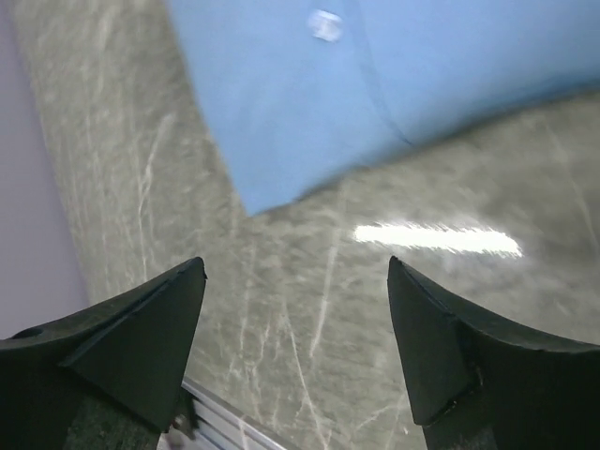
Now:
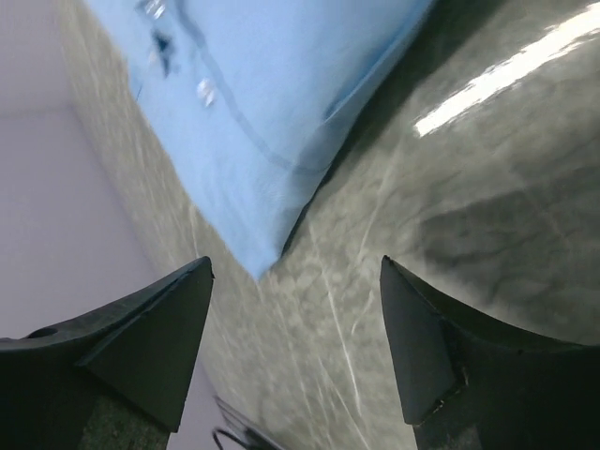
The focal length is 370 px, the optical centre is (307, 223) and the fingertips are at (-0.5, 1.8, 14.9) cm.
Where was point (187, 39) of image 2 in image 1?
out of view
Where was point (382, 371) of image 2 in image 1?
[361, 324]
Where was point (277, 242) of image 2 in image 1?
[306, 188]
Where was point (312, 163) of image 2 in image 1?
[415, 138]
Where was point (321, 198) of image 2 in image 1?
[377, 164]
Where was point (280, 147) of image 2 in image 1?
[402, 115]
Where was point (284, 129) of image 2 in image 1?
[415, 100]
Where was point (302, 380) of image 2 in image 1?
[247, 317]
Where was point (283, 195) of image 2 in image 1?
[358, 152]
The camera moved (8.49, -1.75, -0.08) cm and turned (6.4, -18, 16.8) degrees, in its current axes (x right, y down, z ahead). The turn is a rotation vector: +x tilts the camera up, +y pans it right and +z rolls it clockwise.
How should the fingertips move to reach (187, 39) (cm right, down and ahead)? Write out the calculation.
In image 1: out of view, so can't triangulate
Depth ~ 17.3 cm
Right of the camera = (x - centre x) * depth / focal length = (187 - 307) * 17.3 / 370 = -5.6 cm
Down from the camera = (y - centre y) * depth / focal length = (39 - 223) * 17.3 / 370 = -8.6 cm
From the fingertips = (right, down, depth) - fingertips = (-5.6, -8.6, 17.3) - (-0.5, 1.8, 14.9) = (-5.1, -10.4, 2.4) cm
Between the fingers? no
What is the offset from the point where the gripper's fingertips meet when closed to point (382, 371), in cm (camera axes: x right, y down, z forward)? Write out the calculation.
In image 1: (361, 324)
Lens distortion: small
With the camera's turn undone = (361, 324) rotated by (-6.4, 18, -16.8) degrees = (533, 343)
Shift in x = 533 - 382 = 151 px
Pixels from centre = 533 - 307 = 226 px
Depth = (focal length * move right - pixels from centre * move ahead) / shift = (370 * 8.49 - 226 * (-0.08)) / 151 = (3141.3 - (-18.08)) / 151 = 3159.38 / 151 = 20.9 cm
Right of the camera = (x - centre x) * depth / focal length = (382 - 307) * 20.9 / 370 = 4.2 cm
Down from the camera = (y - centre y) * depth / focal length = (371 - 223) * 20.9 / 370 = 8.4 cm
From the fingertips = (right, down, depth) - fingertips = (4.2, 8.4, 20.9) - (-0.5, 1.8, 14.9) = (4.7, 6.6, 6.0) cm
Between the fingers? no
